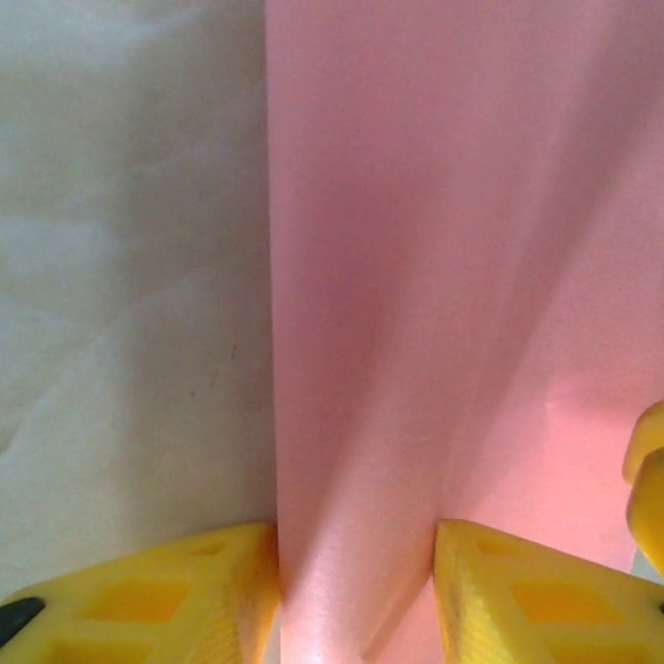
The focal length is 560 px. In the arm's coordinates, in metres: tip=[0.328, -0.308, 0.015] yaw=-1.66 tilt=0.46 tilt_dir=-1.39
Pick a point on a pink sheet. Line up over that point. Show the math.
Pink sheet: at (492, 169)
Spot straight below the gripper: (349, 545)
Offset right in the image ≈ 0.021 m
Offset up in the image ≈ 0.060 m
Image right, in the arm's axes = (cos(yaw), sin(yaw)) = (cos(-1.66), sin(-1.66)) = (-0.089, -0.996)
Image up, in the arm's axes = (-sin(yaw), cos(yaw)) = (0.996, -0.089)
Move = offset right × image right + offset up × image up = 0.021 × (-0.089, -0.996) + 0.060 × (0.996, -0.089) = (0.058, -0.026) m
Target = tip + move = (0.328, -0.308) + (0.058, -0.026) = (0.386, -0.334) m
Distance to move = √(0.058² + (-0.026)²) = 0.064 m
Lined up already (within 0.02 m)? 0.064 ≥ 0.02, so no
